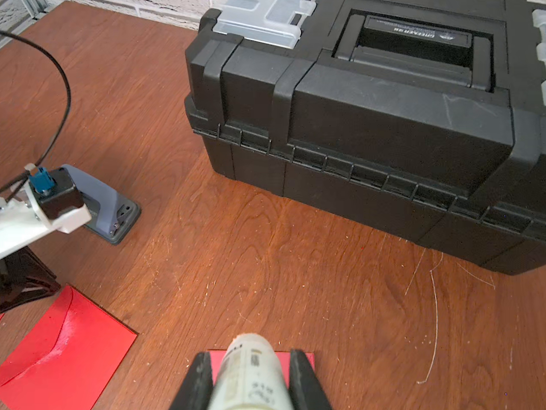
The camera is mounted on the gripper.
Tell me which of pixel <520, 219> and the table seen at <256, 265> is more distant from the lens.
Farther: the table seen at <256, 265>
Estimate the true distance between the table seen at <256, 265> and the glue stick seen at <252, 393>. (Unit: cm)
Around 28.1 centimetres, point to point.
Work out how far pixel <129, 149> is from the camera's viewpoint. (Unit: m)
0.424 metres.
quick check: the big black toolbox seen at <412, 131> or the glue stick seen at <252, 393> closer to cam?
The glue stick, it seems.
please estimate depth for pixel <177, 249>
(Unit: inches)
13.7 inches or so.
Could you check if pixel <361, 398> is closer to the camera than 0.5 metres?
Yes.
